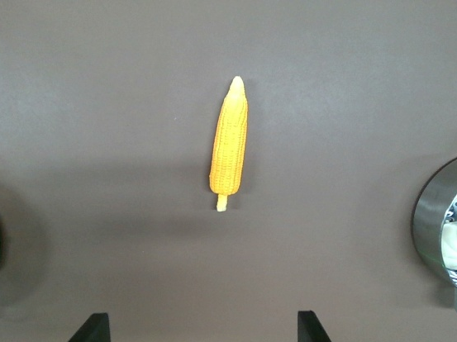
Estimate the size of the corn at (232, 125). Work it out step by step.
True size ≈ 20.7 cm
Endpoints: (220, 211), (239, 77)
Size in pixels = √((239 − 220)² + (211 − 77)²) = 135 px
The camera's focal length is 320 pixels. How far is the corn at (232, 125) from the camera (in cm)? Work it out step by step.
Depth = focal length × true size / size in pixels = 320 × 20.7 / 135 = 49.1 cm
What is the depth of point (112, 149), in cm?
53.6
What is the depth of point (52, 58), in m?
0.509
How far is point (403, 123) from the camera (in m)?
0.506
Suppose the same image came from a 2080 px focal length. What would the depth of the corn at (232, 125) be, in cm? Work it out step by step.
Depth = focal length × true size / size in pixels = 2080 × 20.7 / 135 = 318.9 cm
